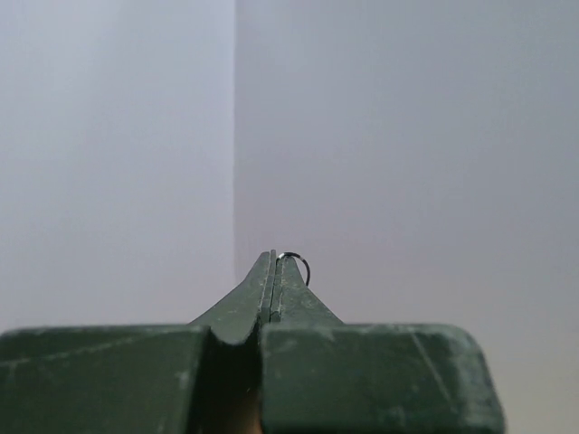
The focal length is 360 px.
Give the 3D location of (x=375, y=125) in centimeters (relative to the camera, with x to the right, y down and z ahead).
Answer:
(13.9, -16.0, 58.5)

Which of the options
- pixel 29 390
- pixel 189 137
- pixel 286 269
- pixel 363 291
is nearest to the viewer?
pixel 29 390

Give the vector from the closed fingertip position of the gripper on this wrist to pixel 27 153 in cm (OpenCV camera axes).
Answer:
(-22.0, -7.5, 14.9)

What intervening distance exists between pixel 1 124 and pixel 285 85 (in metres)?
0.413

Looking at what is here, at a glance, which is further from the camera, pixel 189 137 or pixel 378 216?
pixel 378 216

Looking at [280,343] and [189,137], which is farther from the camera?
[189,137]

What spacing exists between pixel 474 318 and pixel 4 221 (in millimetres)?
706

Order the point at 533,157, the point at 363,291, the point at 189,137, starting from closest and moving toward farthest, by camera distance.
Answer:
1. the point at 189,137
2. the point at 533,157
3. the point at 363,291

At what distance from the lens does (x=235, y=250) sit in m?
0.719

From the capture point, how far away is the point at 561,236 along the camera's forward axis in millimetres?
582

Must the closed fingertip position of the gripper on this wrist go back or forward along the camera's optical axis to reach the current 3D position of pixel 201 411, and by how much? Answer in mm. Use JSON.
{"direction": "back", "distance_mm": 110}

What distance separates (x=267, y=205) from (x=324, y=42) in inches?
11.62

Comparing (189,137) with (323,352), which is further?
(189,137)

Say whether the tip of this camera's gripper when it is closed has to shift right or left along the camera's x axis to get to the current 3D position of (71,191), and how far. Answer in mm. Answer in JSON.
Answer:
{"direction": "left", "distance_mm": 203}

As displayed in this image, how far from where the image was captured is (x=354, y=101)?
577 millimetres

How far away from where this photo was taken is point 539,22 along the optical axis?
492 millimetres

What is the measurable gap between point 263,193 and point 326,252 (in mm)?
164

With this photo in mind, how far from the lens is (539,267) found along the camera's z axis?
0.604 m

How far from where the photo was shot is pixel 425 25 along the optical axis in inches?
20.56

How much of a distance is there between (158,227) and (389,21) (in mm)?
453

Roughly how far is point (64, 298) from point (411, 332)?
14.49 inches

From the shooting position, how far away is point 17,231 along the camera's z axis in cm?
28.6

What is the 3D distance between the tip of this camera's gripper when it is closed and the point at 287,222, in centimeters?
52.6

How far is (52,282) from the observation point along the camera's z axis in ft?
1.017

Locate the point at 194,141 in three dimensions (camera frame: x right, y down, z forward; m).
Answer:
(-0.142, -0.118, 0.519)

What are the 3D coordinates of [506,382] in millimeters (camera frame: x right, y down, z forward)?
(416, 312, 680)

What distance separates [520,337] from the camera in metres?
0.648
